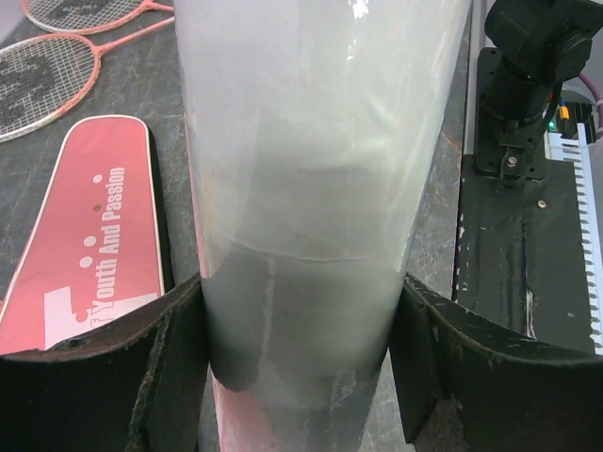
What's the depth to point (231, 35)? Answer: 2.5 in.
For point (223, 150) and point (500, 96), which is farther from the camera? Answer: Point (500, 96).
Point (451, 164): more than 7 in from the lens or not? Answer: Yes.
